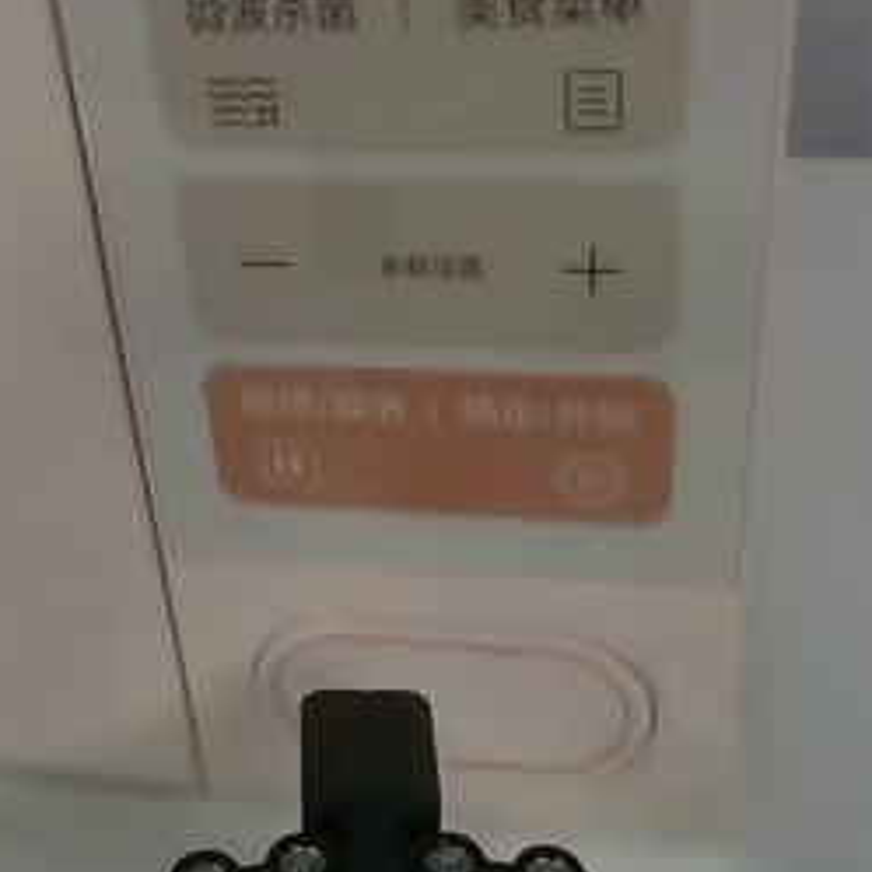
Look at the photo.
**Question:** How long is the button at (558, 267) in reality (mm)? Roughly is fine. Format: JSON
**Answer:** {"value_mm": 57}

